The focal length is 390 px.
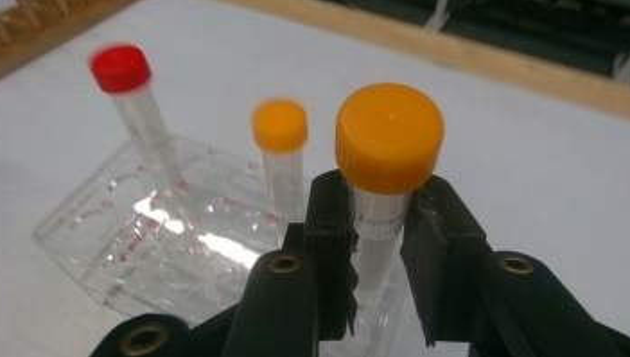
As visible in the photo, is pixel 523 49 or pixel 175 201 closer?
pixel 175 201

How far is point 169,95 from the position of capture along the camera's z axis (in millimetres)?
343

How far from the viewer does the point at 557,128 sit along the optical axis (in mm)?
323

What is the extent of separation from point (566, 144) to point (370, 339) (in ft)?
0.878

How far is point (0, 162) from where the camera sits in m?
0.291

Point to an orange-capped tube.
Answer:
(388, 160)

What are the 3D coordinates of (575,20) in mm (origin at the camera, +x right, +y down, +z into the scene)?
(1183, -719, 1700)

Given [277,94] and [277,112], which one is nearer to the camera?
[277,112]

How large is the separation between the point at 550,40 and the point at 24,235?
1.878 metres

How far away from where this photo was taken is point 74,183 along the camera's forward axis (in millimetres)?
279

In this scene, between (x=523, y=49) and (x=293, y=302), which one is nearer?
(x=293, y=302)

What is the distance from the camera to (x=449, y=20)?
1.671 meters

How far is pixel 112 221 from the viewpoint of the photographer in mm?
177

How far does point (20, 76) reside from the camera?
1.167 feet

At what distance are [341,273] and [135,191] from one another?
14.3cm

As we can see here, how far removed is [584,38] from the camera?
1.603 meters

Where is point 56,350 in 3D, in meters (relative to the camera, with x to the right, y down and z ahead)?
(-0.133, 0.089, 0.208)

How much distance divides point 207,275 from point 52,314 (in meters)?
0.121
